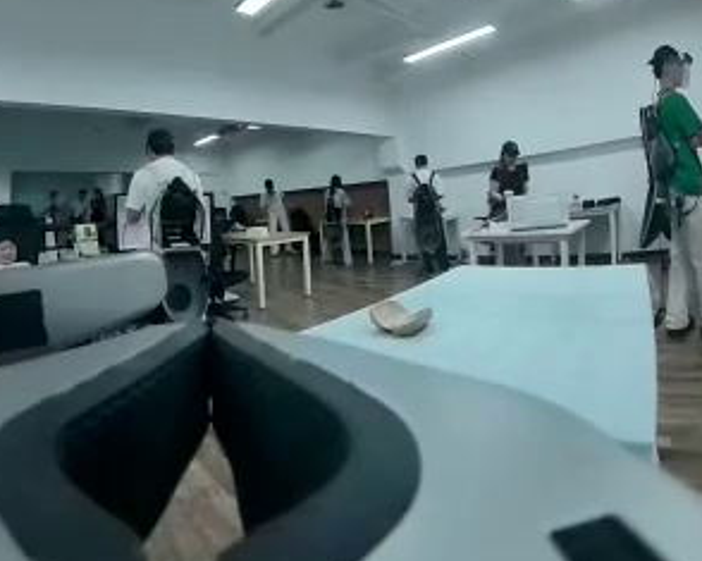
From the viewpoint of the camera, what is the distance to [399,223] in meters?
6.341

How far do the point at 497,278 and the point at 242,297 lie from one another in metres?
3.227

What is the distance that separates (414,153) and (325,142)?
5.042 feet

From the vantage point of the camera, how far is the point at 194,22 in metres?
3.066

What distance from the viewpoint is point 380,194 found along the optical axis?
6.479 meters

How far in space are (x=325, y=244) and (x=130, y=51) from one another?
4445mm

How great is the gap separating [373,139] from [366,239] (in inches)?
71.58

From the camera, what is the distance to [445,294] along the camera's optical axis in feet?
4.484

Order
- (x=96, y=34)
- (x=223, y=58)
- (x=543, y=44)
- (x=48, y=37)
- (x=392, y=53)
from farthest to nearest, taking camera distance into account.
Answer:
1. (x=392, y=53)
2. (x=543, y=44)
3. (x=223, y=58)
4. (x=96, y=34)
5. (x=48, y=37)

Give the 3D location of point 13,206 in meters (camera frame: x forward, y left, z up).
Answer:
(2.096, 2.721, 0.408)

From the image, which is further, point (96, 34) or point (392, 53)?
point (392, 53)

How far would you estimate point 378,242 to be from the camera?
6.819 meters

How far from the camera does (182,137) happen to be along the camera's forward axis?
480.8 cm

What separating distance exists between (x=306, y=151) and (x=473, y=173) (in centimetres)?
273.9

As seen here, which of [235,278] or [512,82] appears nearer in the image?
[235,278]

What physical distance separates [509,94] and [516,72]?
1.033 feet

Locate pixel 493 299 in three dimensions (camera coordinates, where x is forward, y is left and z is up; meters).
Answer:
(1.263, -0.457, -0.074)

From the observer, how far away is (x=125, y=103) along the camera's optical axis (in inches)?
105.29

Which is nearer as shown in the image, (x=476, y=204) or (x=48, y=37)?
(x=48, y=37)

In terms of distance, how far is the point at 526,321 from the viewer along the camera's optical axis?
1034 mm

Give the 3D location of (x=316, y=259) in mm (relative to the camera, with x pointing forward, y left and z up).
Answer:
(6648, 600, 368)

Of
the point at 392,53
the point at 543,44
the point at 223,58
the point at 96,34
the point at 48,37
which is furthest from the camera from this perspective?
the point at 392,53

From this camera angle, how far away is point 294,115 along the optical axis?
433.3 centimetres
